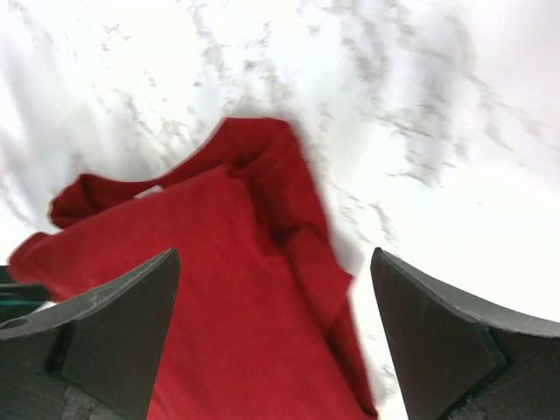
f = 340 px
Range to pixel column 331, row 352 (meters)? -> 0.223 meters.
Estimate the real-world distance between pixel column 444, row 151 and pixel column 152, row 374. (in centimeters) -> About 17.2 centimeters apart.
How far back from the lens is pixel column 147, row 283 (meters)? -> Somewhere near 0.113 meters.
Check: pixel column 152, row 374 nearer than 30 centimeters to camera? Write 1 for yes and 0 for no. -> 1
